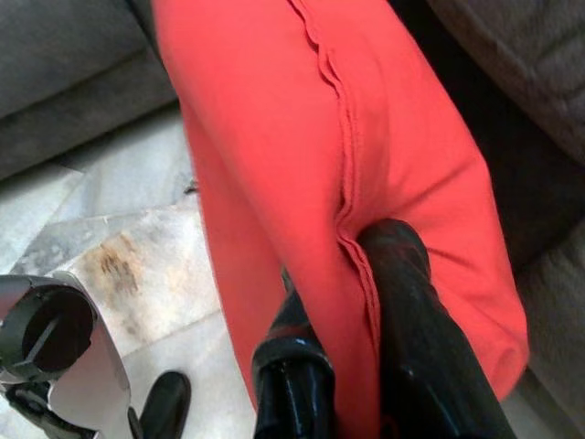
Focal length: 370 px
1. From where the camera sits, does the spot at pixel column 250, row 16 lie nearer than the spot at pixel column 61, row 50? (yes/no)
Yes.
2. From where the camera sits, does the spot at pixel column 365, row 158 lie nearer than the spot at pixel column 144, row 28? (yes/no)
Yes.
3. From where the camera sits, does the spot at pixel column 468, row 241 lie nearer than the spot at pixel column 309, row 32? (yes/no)
No.
4. how far apart the spot at pixel column 468, row 241 and the spot at pixel column 250, row 16
In inches, please.
3.4 inches.
